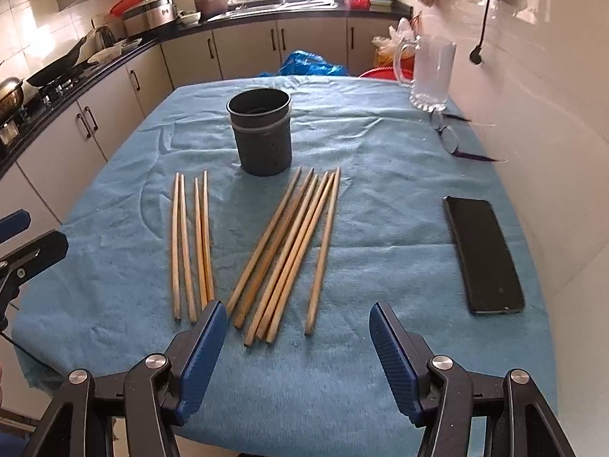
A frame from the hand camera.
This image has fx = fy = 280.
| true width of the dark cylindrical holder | 7.2 cm. |
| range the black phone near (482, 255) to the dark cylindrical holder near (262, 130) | 29.6 cm. |
